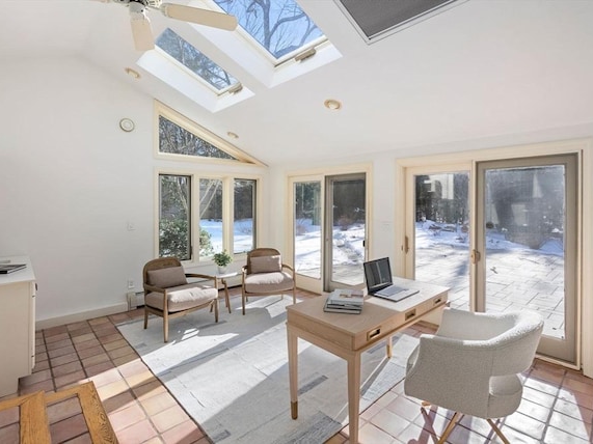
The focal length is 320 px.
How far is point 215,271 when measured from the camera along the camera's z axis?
17.3ft

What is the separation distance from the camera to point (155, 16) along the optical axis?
2.78 metres

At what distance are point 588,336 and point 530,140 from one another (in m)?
1.78

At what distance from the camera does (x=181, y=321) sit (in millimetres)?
4088

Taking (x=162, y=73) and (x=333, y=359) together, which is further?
(x=162, y=73)

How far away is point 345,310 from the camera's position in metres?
2.17

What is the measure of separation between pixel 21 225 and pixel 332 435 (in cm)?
402

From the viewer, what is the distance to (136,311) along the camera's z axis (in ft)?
14.6

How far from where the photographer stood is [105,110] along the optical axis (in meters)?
4.24

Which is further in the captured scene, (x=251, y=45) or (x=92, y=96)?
(x=92, y=96)

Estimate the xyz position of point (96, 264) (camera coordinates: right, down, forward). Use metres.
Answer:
(-2.63, 0.55, 4.24)

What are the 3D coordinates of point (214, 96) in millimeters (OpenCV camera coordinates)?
(-1071, -1635, 4217)

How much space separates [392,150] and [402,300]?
7.37ft

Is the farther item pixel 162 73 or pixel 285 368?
pixel 162 73

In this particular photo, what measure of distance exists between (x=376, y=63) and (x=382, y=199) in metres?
1.94

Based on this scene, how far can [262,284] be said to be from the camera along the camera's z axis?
4.32 meters

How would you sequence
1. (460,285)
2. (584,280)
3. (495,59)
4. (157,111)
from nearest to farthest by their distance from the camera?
1. (495,59)
2. (584,280)
3. (460,285)
4. (157,111)

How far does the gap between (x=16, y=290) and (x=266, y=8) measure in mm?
3122

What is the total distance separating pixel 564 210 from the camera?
2.93 metres

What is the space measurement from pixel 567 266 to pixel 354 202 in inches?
98.5

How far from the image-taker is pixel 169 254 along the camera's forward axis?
4.97m

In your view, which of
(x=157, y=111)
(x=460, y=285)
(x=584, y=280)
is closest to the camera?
(x=584, y=280)

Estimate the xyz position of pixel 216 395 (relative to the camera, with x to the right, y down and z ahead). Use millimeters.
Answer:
(-623, 1359, 2518)
